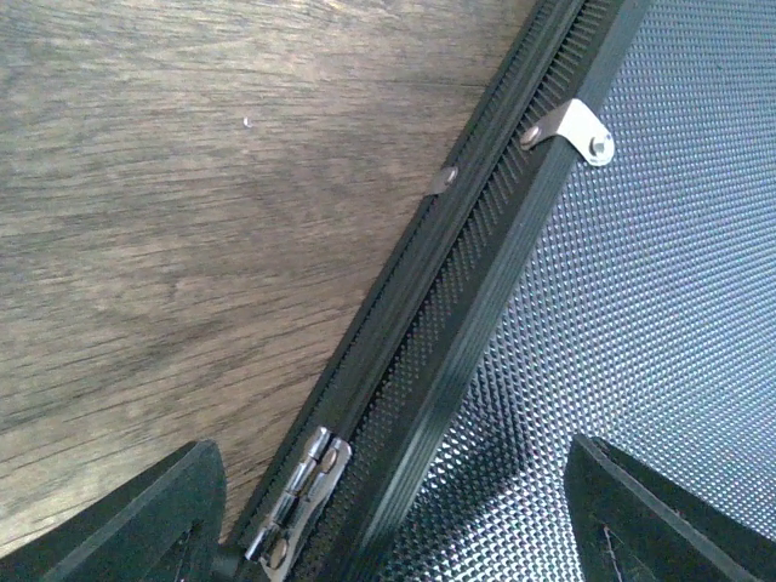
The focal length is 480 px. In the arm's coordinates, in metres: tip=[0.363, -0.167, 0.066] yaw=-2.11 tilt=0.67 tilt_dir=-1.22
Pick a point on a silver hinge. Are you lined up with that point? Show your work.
Silver hinge: pixel (286, 526)
Spot straight below the gripper: (396, 468)
Gap right in the picture: about -0.019 m
Gap up in the picture: about -0.014 m
Picture right, in the arm's axes = (cos(yaw), sin(yaw)) = (cos(-2.11), sin(-2.11)) = (-0.513, -0.858)
Picture up, in the arm's axes = (-sin(yaw), cos(yaw)) = (0.858, -0.513)
Move = gap right * picture right + gap up * picture up = -0.019 * (-0.513, -0.858) + (-0.014) * (0.858, -0.513) = (-0.002, 0.023) m
Goal = tip + move = (0.363, -0.167) + (-0.002, 0.023) = (0.361, -0.144) m
Distance to move = sqrt((-0.002)^2 + 0.023^2) = 0.023 m
Lined up (within 0.02 m)? 0.023 >= 0.02, so no
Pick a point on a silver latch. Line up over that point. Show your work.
Silver latch: pixel (572, 120)
Spot straight below the gripper: (396, 468)
Gap right in the picture: about 0.040 m
Gap up in the picture: about 0.075 m
Picture right, in the arm's axes = (cos(yaw), sin(yaw)) = (cos(-2.11), sin(-2.11)) = (-0.513, -0.858)
Picture up, in the arm's axes = (-sin(yaw), cos(yaw)) = (0.858, -0.513)
Move = gap right * picture right + gap up * picture up = 0.040 * (-0.513, -0.858) + 0.075 * (0.858, -0.513) = (0.044, -0.073) m
Goal = tip + move = (0.363, -0.167) + (0.044, -0.073) = (0.407, -0.240) m
Distance to move = sqrt(0.044^2 + (-0.073)^2) = 0.085 m
Lined up already (within 0.02 m)? 0.085 >= 0.02, so no
